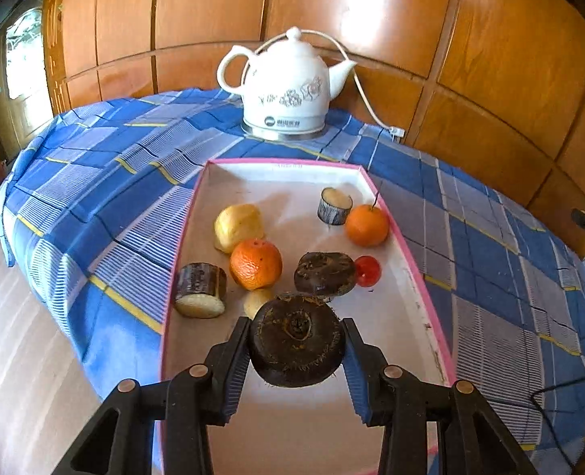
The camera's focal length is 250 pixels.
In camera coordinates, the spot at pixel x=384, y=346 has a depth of 16.5 cm.
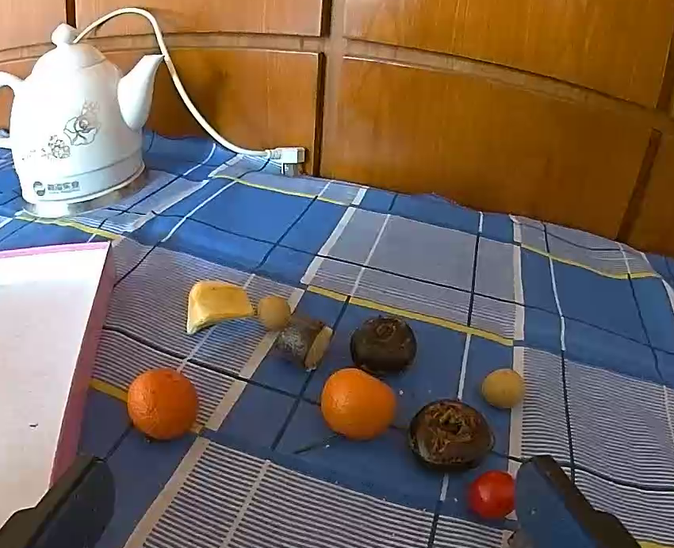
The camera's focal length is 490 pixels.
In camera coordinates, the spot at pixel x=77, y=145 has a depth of 42.1 cm.
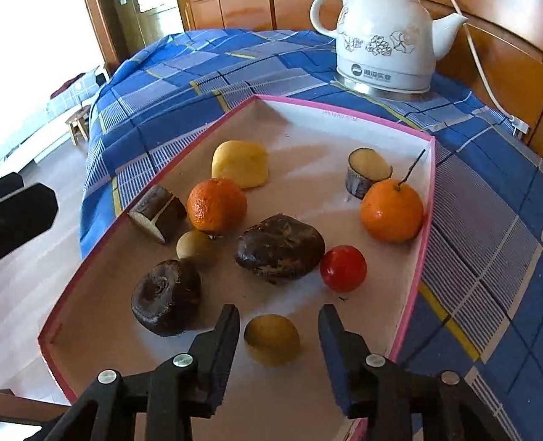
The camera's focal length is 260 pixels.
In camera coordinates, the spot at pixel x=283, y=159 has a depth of 22.0 cm.
